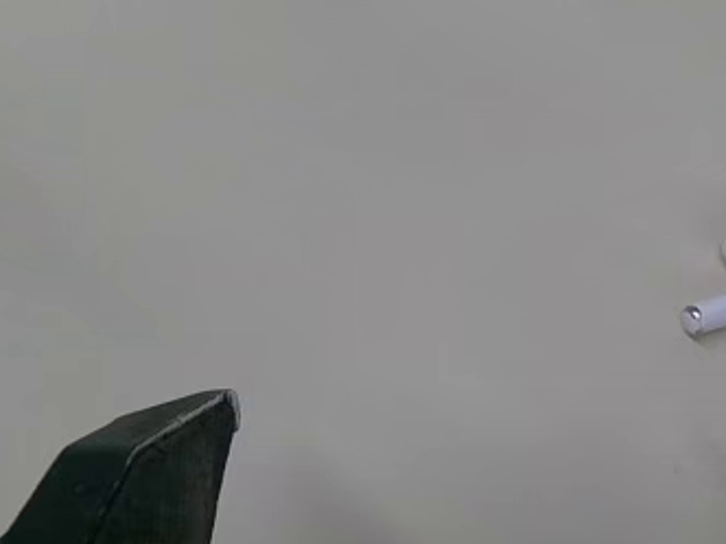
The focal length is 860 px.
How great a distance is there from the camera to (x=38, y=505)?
0.071 m

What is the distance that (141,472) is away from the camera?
76 millimetres

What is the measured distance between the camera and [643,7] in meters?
0.197

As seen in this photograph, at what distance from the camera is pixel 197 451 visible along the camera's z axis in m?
0.091
